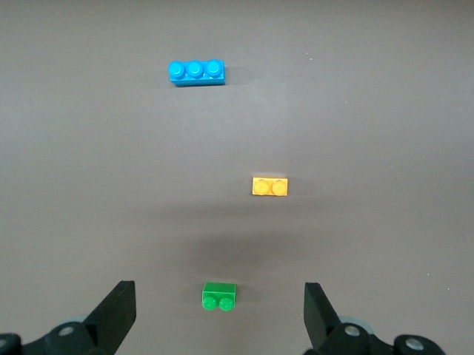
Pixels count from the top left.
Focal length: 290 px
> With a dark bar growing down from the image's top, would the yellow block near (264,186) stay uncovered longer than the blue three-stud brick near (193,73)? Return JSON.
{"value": "yes"}
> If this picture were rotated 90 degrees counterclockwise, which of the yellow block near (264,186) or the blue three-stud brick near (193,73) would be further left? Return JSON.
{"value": "the blue three-stud brick"}
